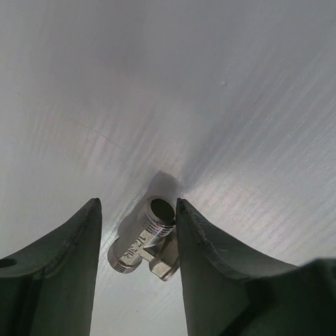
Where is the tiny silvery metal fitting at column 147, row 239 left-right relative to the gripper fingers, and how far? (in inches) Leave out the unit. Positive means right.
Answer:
0.2
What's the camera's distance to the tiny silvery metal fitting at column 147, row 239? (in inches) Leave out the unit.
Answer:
6.1
